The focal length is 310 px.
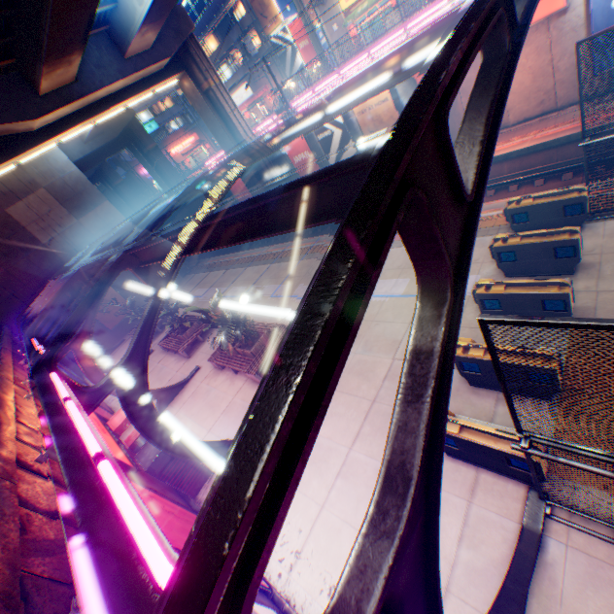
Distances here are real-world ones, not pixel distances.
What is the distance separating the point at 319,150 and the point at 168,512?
24488 millimetres

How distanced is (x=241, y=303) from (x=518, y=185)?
16.0 m

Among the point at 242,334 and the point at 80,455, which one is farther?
the point at 242,334

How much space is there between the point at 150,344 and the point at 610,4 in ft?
66.9

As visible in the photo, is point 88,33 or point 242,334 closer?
point 242,334

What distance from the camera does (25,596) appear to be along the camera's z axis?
2536 mm

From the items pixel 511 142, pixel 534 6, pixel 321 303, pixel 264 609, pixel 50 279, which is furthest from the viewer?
pixel 50 279

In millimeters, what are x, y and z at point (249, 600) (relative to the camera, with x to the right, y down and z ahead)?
(-227, 1152, 1224)

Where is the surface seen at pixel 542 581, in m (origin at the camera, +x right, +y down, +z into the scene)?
(3.75, 4.36, 4.95)

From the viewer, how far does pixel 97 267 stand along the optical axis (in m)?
10.7

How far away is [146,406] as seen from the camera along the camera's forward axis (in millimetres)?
7641

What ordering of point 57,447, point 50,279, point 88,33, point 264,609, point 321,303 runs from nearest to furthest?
point 321,303
point 57,447
point 264,609
point 88,33
point 50,279

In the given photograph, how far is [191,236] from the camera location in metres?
5.15

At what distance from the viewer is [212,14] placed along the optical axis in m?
34.6

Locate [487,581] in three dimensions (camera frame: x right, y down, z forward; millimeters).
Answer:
(3049, 4643, 5270)

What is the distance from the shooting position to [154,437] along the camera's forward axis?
7.80 m

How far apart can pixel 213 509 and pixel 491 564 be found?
6511 mm

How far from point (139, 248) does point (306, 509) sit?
7.36 meters

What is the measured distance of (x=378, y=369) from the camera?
9.78 metres

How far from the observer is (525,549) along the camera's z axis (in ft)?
16.8

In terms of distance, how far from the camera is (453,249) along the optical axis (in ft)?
8.81

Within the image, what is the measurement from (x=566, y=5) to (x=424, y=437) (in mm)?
19728

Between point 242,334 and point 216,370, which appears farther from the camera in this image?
point 216,370
